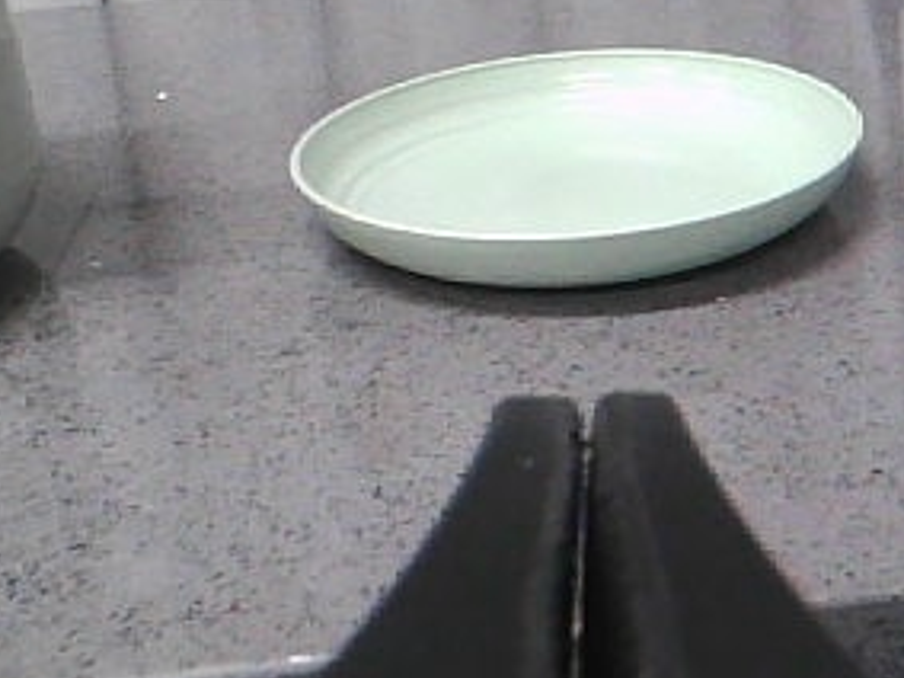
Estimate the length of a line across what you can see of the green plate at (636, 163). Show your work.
Actual size ≈ 18.9 cm
Endpoints: (299, 188), (854, 148)
Apparent size = √((854 − 299)² + (188 − 148)²) = 556 px
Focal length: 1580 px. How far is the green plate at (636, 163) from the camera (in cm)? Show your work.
Distance = focal length × actual size / apparent size = 1580 × 18.9 / 556 = 53.7 cm
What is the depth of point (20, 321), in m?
0.508
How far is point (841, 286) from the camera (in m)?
0.492
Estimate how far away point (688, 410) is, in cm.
42.3
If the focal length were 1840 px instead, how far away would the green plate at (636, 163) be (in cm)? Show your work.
Distance = focal length × actual size / apparent size = 1840 × 18.9 / 556 = 62.5 cm
